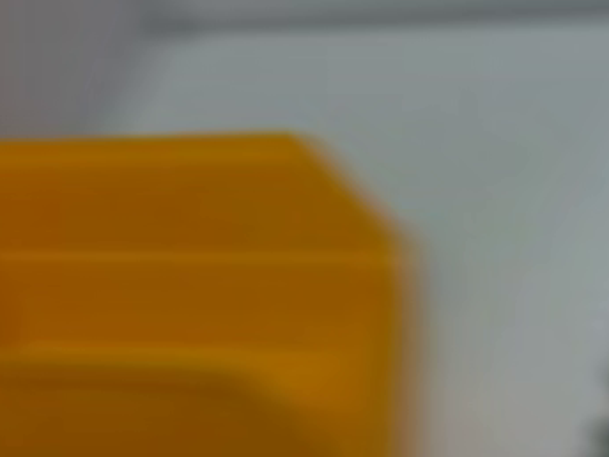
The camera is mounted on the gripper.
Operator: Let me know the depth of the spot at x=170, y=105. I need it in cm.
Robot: 75.4 cm
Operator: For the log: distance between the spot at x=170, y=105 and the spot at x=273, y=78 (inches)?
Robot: 3.0 in
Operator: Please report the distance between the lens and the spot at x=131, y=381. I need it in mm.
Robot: 379 mm
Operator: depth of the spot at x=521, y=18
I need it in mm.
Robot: 772 mm
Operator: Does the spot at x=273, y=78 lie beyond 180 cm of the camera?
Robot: nope
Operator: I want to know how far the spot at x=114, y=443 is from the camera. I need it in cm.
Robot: 41.2 cm
